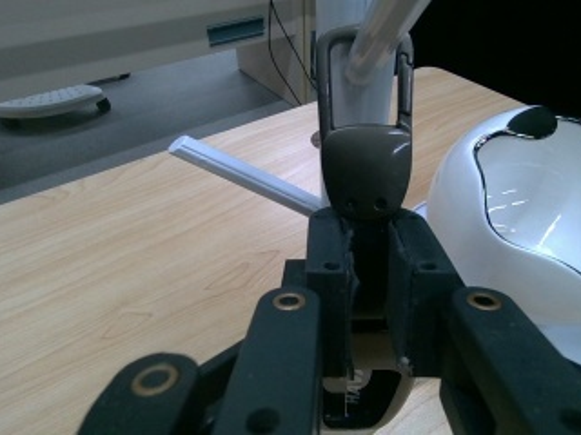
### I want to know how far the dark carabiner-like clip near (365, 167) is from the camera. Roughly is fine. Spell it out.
Nine centimetres

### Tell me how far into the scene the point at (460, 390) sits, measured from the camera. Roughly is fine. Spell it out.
Seven centimetres

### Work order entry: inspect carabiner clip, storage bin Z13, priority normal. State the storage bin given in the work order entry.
Bin Z13

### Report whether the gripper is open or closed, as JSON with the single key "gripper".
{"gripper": "closed"}

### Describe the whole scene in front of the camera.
A black gripper holds an item with a dark metal clip over a light wood-grain table. A glossy white rounded object sits to the right, and a pale bar or rod sticks out to the left behind the clip. Beyond the table are a grey floor, a light-coloured panel and part of a wheeled base.

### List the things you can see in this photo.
A black gripper, a dark carabiner-like clip, a wood-grain table, a glossy white rounded object, pale rods, a dark cable and a wheeled base on a grey floor.

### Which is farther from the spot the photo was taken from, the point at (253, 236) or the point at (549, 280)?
The point at (253, 236)

